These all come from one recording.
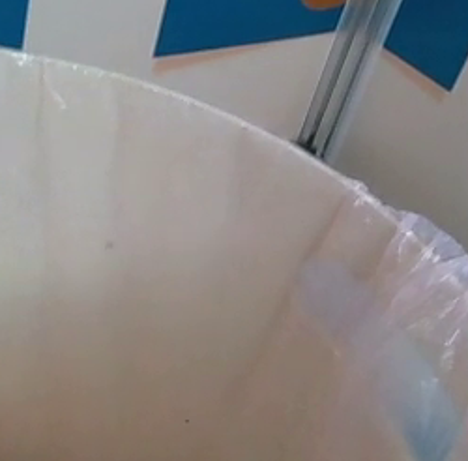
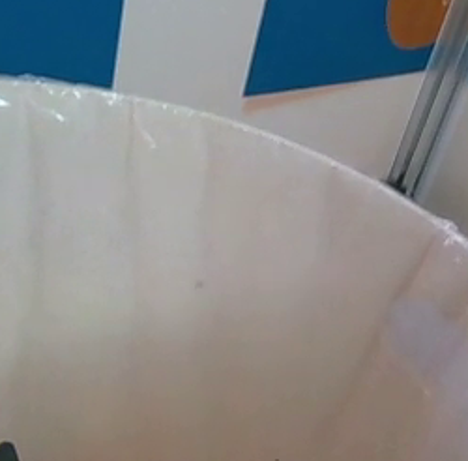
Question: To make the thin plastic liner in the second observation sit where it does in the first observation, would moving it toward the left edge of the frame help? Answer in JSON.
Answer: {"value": "yes"}

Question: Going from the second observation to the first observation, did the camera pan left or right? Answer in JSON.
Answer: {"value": "right"}

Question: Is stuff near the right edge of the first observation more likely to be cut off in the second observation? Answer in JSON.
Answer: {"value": "yes"}

